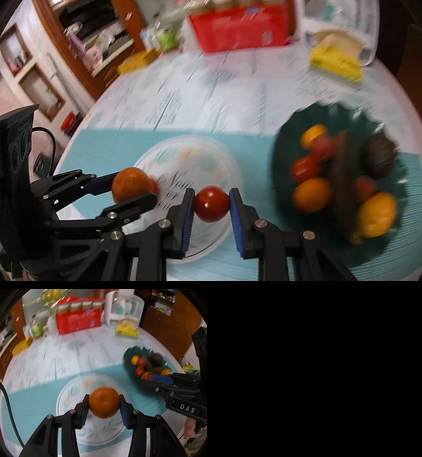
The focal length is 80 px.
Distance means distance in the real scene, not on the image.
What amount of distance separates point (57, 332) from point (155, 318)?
207.4 cm

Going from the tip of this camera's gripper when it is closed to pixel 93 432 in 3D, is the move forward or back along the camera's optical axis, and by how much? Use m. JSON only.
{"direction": "forward", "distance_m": 0.026}

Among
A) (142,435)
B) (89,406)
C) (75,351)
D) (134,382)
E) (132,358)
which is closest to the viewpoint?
(142,435)

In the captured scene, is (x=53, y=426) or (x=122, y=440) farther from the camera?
(x=122, y=440)

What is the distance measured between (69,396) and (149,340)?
592 mm

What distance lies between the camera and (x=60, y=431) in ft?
0.476

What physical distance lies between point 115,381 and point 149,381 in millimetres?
135

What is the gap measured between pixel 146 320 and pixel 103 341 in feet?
6.776

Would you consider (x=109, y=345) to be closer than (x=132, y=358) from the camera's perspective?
No

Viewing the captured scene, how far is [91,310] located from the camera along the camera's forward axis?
33.8 cm

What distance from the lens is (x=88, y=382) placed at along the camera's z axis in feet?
0.765

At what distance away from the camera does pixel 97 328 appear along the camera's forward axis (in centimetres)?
45.7

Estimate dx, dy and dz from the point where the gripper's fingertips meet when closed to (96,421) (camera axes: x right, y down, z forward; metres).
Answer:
(-0.016, 0.077, 0.043)

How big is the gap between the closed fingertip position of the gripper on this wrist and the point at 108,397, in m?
0.036

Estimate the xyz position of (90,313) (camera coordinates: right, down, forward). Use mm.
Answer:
(-76, -365, 353)

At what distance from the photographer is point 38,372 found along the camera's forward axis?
0.773ft

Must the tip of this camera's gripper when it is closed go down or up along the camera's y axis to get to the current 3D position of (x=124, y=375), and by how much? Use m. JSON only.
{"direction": "up", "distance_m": 0.038}

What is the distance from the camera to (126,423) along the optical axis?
0.069 meters

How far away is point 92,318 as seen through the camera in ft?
1.283

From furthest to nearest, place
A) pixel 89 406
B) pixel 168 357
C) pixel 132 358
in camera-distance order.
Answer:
pixel 168 357
pixel 132 358
pixel 89 406

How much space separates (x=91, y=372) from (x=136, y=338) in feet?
1.157

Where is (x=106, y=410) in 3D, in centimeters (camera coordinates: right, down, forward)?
(0.4, 4.2, 9.2)

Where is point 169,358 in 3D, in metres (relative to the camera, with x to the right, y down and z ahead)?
(0.426, -0.114, 0.365)

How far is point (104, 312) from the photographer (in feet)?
1.478

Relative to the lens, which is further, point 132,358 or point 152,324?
point 152,324

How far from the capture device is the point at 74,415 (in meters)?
0.072

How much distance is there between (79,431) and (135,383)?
218mm
